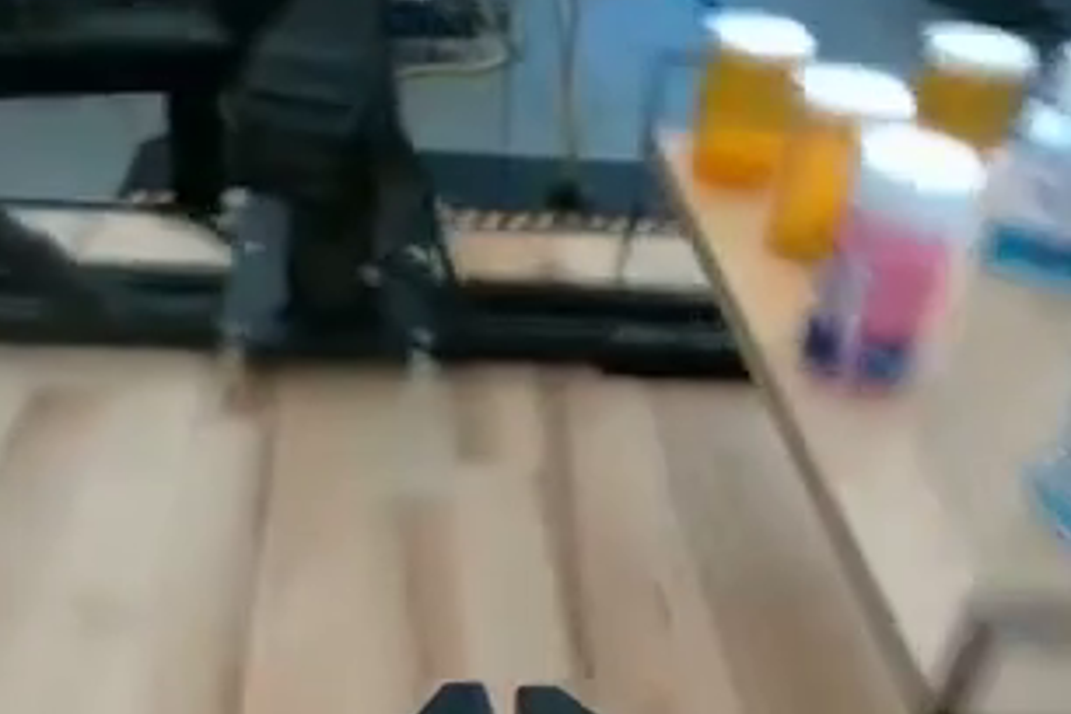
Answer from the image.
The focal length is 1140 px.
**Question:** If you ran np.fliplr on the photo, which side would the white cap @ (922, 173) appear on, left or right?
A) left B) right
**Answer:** A)

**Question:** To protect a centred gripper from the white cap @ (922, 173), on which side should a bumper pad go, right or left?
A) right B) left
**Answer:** A)

